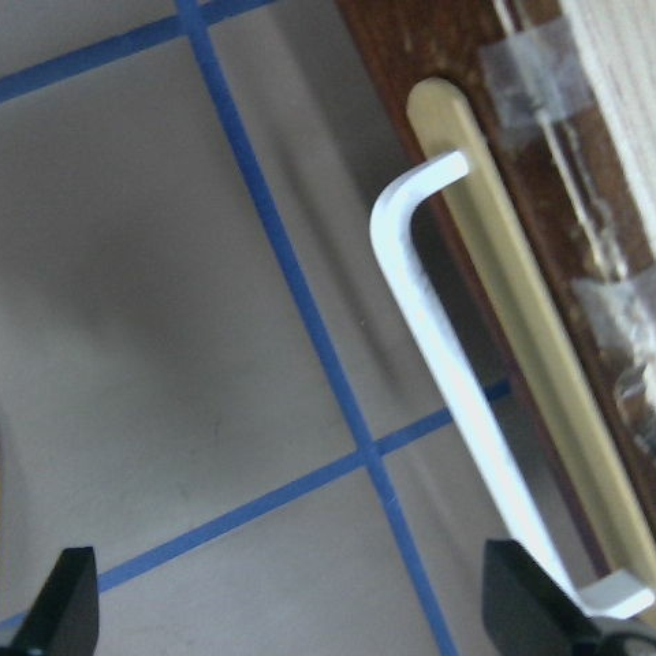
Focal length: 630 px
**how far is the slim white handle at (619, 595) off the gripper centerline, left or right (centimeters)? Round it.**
right by 12

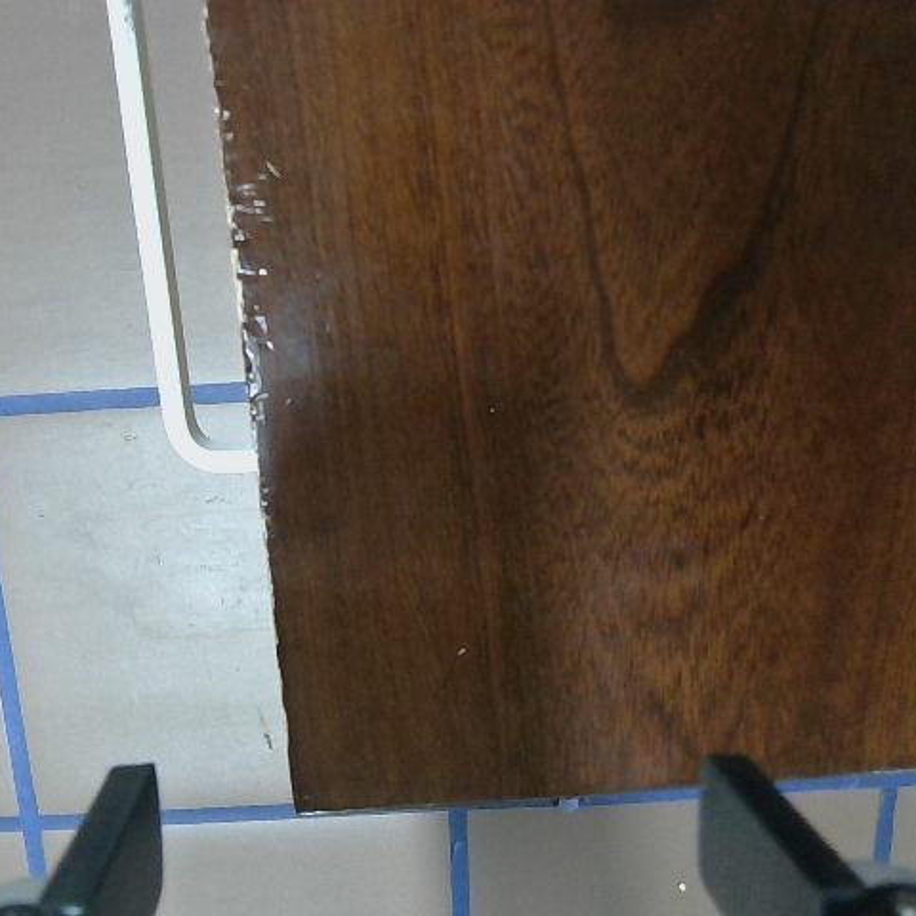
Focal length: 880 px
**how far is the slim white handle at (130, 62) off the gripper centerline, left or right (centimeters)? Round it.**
left by 8

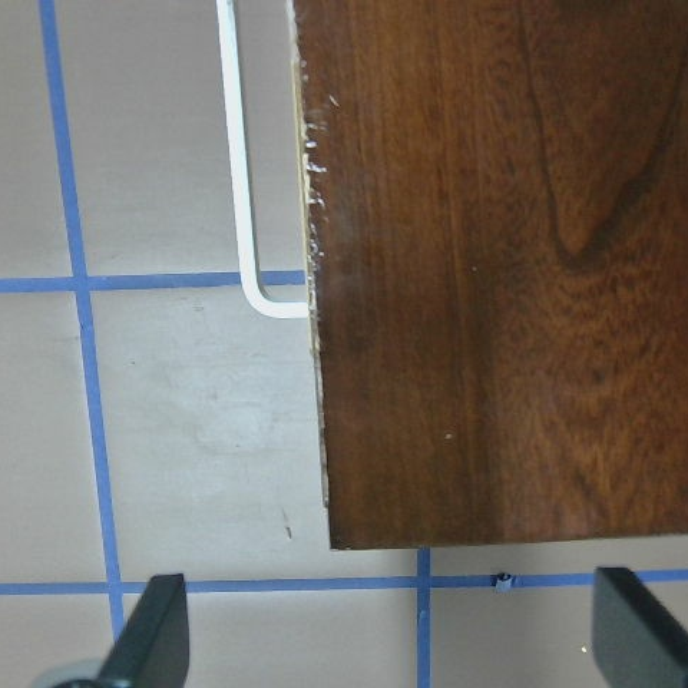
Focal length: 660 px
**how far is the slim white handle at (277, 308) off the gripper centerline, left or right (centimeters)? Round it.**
left by 4

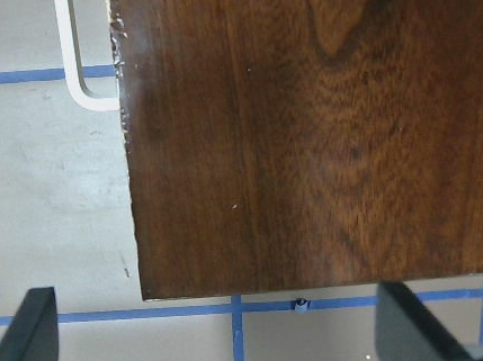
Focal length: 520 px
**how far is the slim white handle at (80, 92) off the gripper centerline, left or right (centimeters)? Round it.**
left by 7

